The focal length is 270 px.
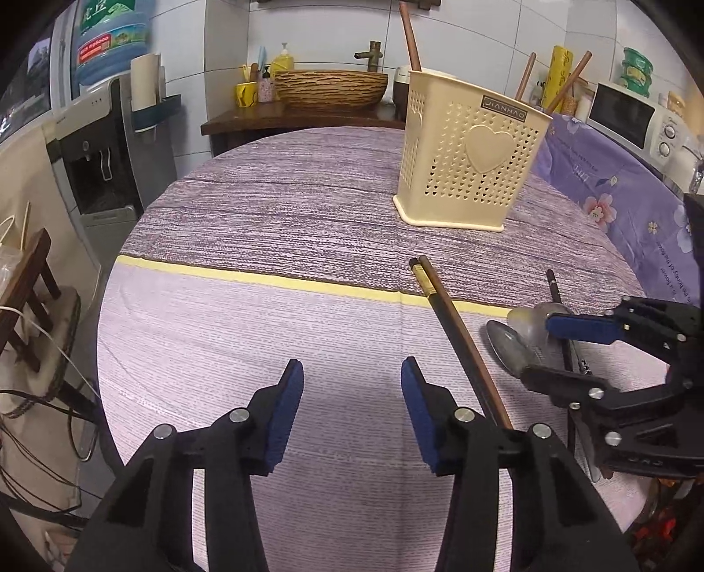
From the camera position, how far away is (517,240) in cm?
27.8

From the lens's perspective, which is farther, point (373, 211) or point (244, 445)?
point (373, 211)

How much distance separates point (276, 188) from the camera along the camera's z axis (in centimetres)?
30.5

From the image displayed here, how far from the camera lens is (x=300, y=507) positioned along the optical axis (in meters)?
0.10

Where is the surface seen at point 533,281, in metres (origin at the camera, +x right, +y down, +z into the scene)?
(0.185, -0.015, 0.232)

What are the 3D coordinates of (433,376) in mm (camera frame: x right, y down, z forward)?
(51, 51, 160)

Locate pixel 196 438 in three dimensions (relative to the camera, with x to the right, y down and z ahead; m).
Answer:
(-0.049, 0.044, 0.065)

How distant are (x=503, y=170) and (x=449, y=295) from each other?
15.0cm

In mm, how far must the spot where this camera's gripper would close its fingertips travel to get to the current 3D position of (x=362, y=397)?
30

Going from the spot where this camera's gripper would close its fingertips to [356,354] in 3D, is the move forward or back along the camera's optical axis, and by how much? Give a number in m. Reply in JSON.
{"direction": "forward", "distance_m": 0.037}

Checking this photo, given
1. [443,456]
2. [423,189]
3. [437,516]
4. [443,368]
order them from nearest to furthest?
[443,456], [437,516], [443,368], [423,189]

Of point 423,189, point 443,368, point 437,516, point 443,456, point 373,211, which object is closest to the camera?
point 443,456

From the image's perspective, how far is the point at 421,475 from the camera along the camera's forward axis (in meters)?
0.12

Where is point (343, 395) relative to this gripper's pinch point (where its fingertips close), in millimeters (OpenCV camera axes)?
(-5, 23, 18)

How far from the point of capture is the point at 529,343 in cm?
17.8

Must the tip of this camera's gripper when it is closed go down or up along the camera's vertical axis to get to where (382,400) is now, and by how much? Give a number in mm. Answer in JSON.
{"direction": "down", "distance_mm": 26}

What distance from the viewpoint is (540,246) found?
27.9cm

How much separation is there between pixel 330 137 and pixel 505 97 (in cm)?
37.6

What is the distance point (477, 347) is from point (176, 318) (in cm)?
22.1

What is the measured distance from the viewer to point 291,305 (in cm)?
18.9

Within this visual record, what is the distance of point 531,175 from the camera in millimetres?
466

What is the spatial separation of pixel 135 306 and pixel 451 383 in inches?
9.77

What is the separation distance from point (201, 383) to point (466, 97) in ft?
0.95

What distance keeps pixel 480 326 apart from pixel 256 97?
3.728 ft

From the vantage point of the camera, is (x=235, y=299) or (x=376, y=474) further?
(x=235, y=299)

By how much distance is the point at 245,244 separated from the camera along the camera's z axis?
229mm
